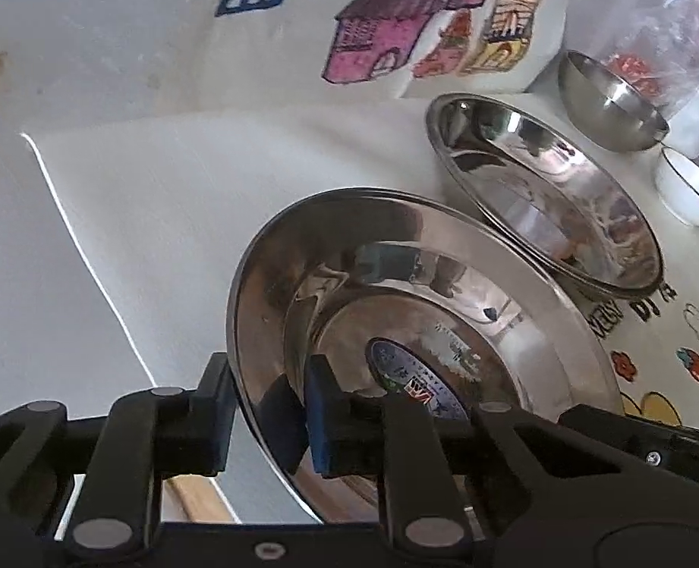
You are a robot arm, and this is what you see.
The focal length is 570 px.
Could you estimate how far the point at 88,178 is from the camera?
19.9 cm
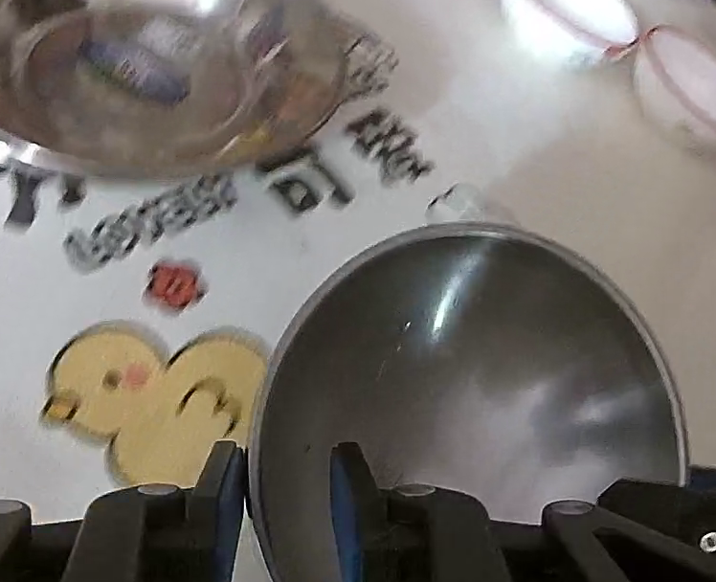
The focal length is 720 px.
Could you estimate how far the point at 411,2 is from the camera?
36.9 cm
